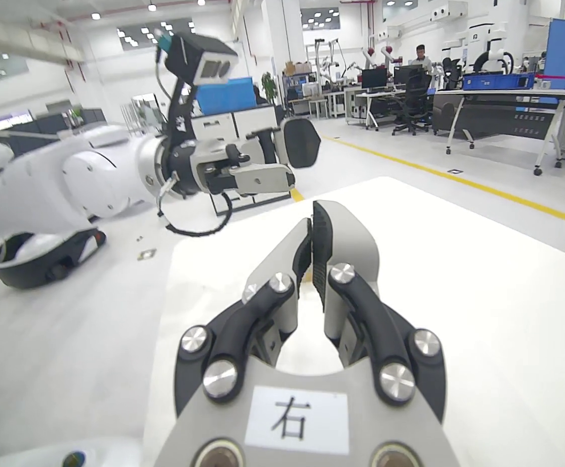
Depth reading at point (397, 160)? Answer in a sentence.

Point (397, 160) has a depth from the camera of 2.94 meters.

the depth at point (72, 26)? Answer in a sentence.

The depth at point (72, 26) is 5.31 meters.

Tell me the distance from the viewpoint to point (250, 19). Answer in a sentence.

Measured from the camera, point (250, 19) is 5.82 meters away.

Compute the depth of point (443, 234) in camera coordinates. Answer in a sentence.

The estimated depth of point (443, 234) from the camera is 0.44 meters.

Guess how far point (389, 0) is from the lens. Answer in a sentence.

The camera sees point (389, 0) at a depth of 5.80 meters.

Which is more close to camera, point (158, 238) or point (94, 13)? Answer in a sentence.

Between point (158, 238) and point (94, 13), the one that comes first in depth is point (158, 238).

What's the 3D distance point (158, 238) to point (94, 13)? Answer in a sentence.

Point (94, 13) lies at a distance from point (158, 238) of about 6.98 meters.

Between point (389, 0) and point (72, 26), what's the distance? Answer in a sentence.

The straight-line distance between point (389, 0) and point (72, 26) is 8.41 meters.

